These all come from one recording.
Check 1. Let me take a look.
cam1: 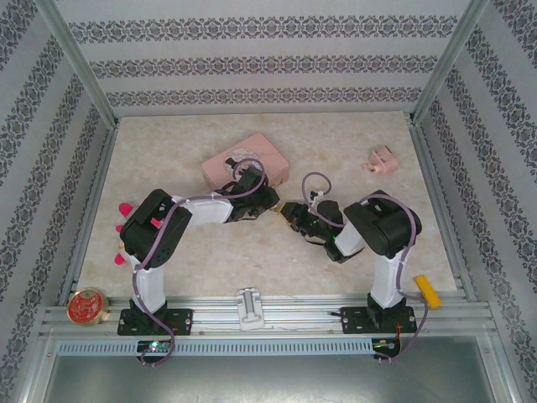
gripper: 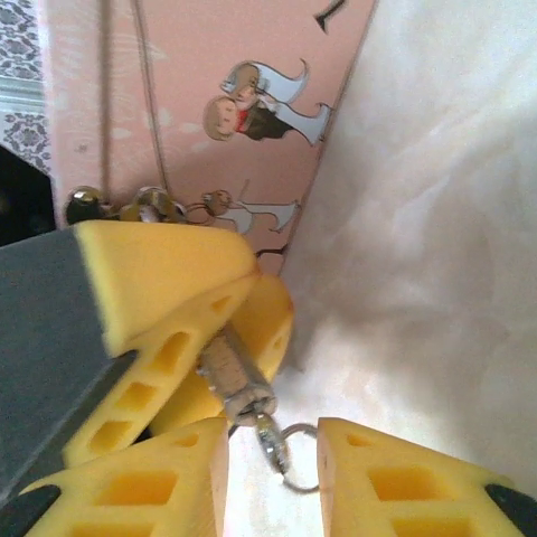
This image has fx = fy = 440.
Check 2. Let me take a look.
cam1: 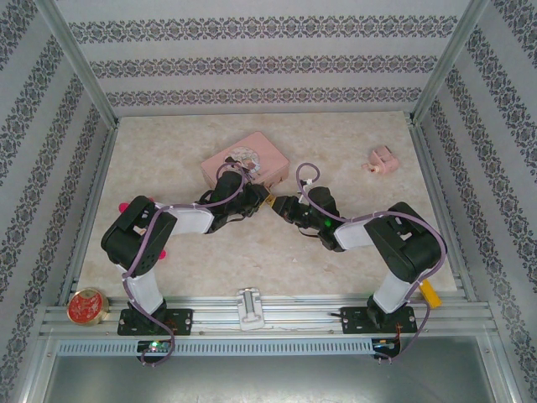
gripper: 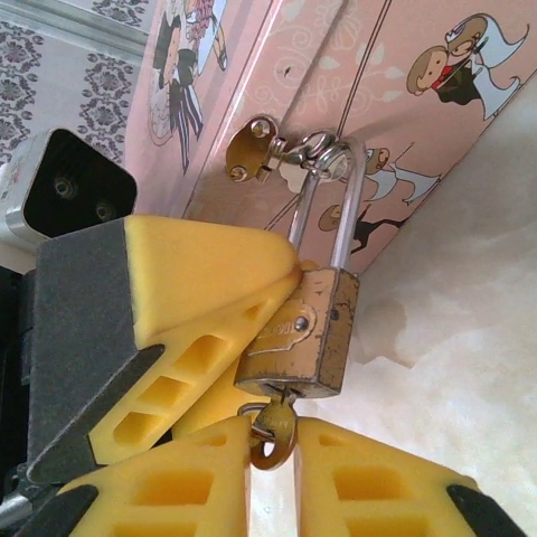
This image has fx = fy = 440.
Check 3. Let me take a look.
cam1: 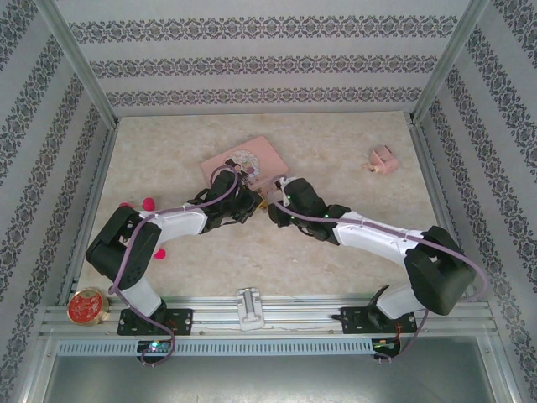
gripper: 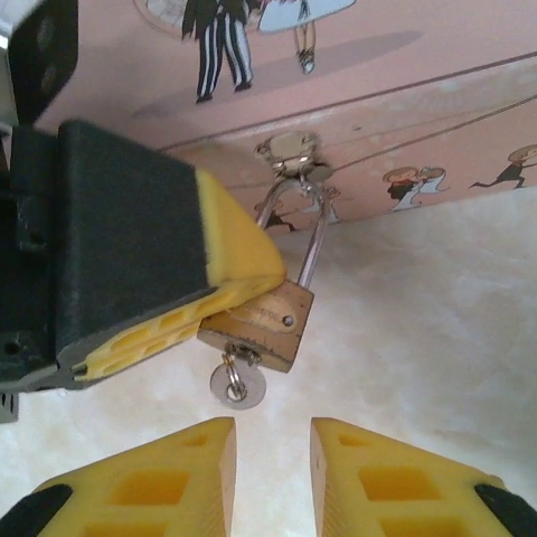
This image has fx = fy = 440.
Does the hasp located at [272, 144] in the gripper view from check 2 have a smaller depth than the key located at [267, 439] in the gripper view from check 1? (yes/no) no
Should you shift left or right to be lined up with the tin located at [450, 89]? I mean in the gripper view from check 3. right
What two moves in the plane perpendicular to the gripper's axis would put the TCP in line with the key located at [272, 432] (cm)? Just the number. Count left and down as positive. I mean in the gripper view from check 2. (0.0, -0.3)
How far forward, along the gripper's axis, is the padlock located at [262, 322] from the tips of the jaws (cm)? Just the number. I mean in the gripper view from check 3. 4.1
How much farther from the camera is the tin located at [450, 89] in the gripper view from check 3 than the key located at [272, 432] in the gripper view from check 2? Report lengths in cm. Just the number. 4.2
